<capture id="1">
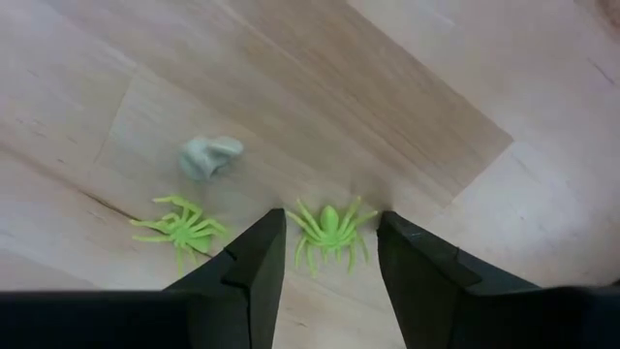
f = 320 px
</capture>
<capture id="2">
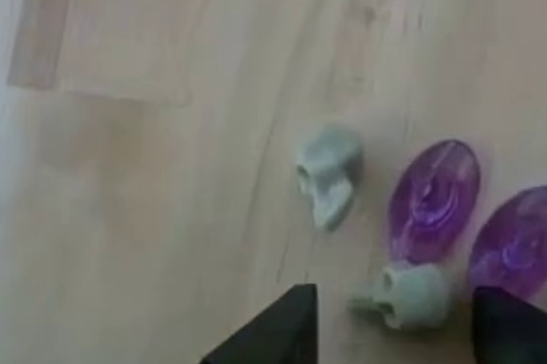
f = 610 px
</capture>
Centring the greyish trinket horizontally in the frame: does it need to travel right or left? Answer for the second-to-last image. Right.
